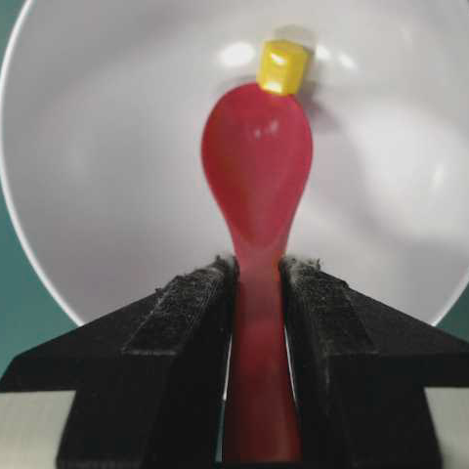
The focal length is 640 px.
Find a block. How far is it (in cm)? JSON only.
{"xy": [281, 67], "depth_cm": 20.3}
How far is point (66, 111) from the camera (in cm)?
21.3
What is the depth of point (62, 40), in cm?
19.9
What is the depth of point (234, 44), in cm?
22.4
